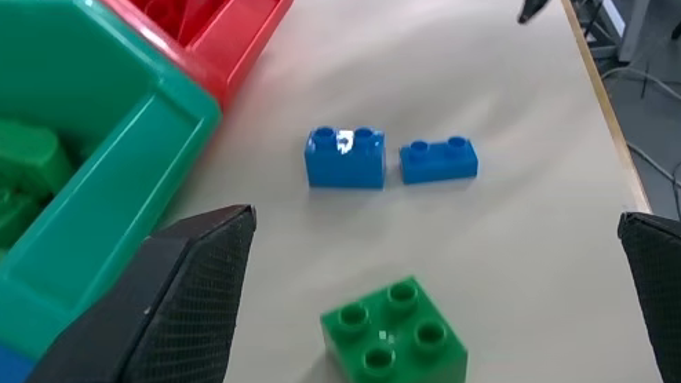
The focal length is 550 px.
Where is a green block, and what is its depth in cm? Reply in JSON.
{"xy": [397, 353], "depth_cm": 15.6}
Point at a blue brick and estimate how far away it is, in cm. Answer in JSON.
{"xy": [447, 160], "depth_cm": 23.6}
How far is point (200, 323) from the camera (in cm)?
7.4
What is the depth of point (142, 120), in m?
0.20
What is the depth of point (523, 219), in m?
0.22
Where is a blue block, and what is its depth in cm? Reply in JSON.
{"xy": [342, 157], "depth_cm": 22.9}
